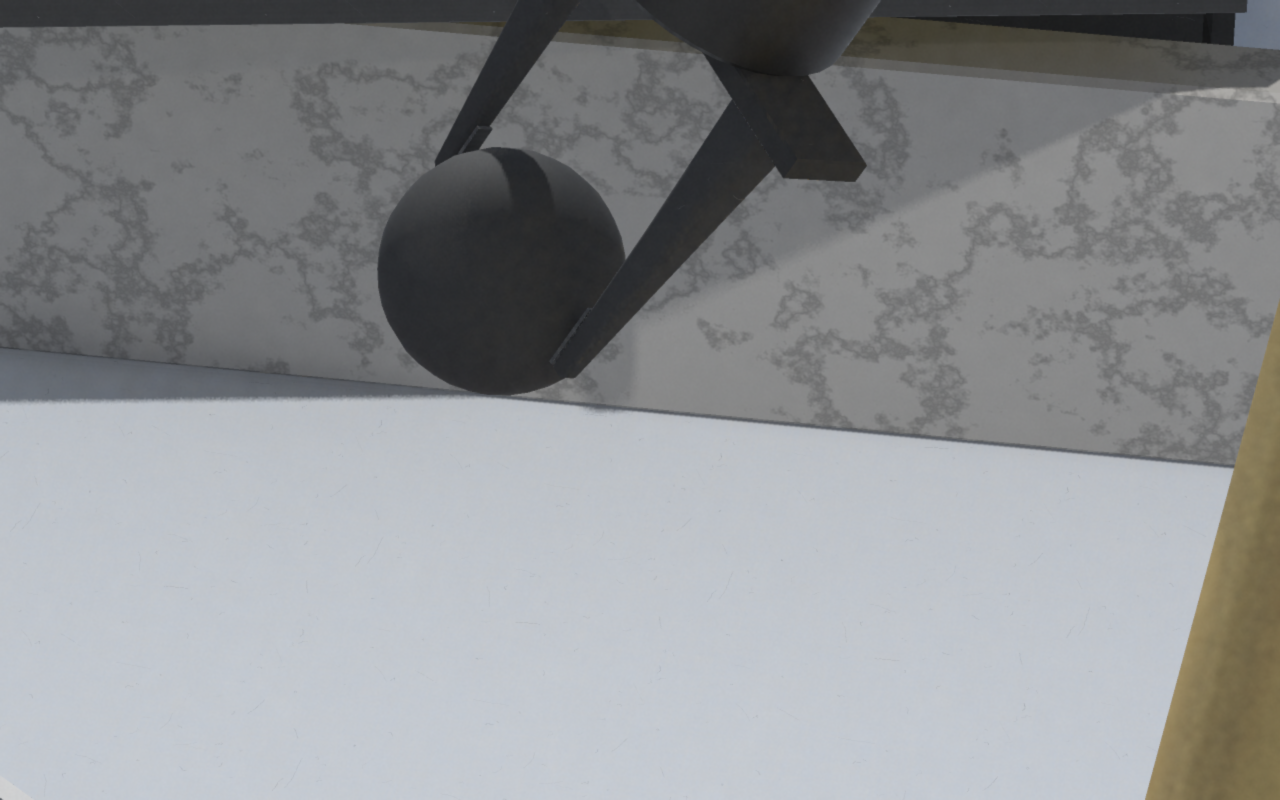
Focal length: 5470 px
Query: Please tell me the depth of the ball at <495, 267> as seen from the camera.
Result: approx. 1.22 m
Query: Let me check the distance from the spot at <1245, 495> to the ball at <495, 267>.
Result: approx. 0.24 m
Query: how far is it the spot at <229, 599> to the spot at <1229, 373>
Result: approx. 0.57 m
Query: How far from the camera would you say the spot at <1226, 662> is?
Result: approx. 1.05 m
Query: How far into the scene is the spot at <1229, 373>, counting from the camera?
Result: approx. 3.07 m
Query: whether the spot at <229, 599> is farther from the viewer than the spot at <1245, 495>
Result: yep
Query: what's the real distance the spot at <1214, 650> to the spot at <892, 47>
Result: approx. 1.96 m
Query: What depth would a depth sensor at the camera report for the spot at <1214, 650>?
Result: approx. 1.06 m
